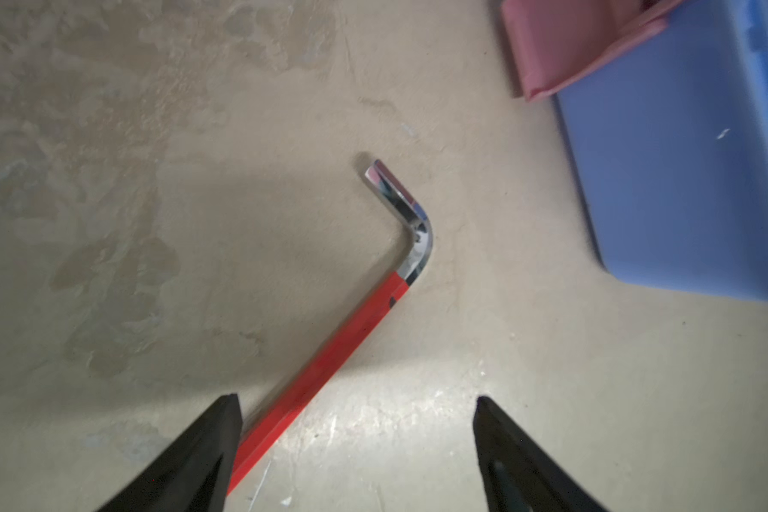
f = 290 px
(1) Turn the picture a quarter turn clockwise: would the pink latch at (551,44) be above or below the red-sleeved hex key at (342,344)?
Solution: Below
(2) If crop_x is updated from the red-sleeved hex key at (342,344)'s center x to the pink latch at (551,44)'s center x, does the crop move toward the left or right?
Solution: Right
